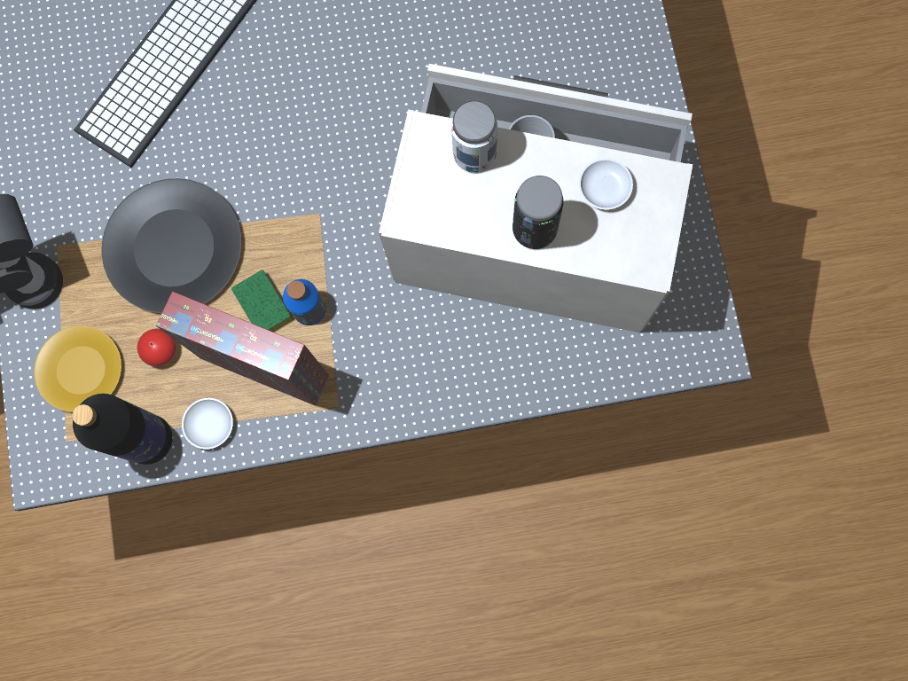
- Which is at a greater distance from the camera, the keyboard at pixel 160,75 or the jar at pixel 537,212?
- The keyboard
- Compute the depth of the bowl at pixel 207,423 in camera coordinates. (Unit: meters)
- 1.88 m
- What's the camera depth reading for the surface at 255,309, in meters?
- 1.89 m
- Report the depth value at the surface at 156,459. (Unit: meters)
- 1.85 m
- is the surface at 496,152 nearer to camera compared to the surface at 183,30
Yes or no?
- Yes
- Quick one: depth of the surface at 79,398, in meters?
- 1.89 m
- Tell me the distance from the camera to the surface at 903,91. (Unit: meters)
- 2.65 m
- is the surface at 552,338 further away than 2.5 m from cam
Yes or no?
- No
